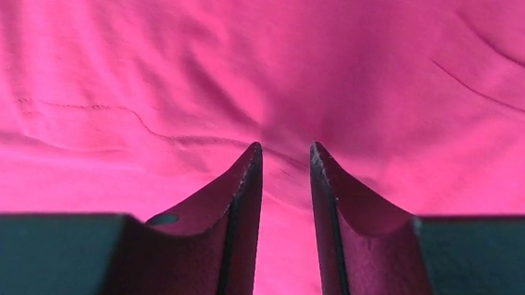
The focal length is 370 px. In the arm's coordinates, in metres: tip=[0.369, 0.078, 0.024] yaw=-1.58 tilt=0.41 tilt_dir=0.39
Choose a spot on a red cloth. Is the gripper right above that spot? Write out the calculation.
Red cloth: pixel (396, 23)
Where the gripper would land: (289, 143)
Gap right in the picture ≈ 0.038 m
Gap up in the picture ≈ 0.053 m
Picture right, in the arm's axes = (cos(yaw), sin(yaw)) = (cos(-1.58), sin(-1.58)) = (-0.009, -1.000)
Picture up, in the arm's axes = (-sin(yaw), cos(yaw)) = (1.000, -0.009)
Move = gap right × picture right + gap up × picture up = 0.038 × (-0.009, -1.000) + 0.053 × (1.000, -0.009) = (0.053, -0.038) m
Target = tip + move = (0.369, 0.078) + (0.053, -0.038) = (0.422, 0.040) m
Length of the move = √(0.053² + (-0.038)²) = 0.065 m
Lined up (within 0.02 m)? 0.065 ≥ 0.02, so no
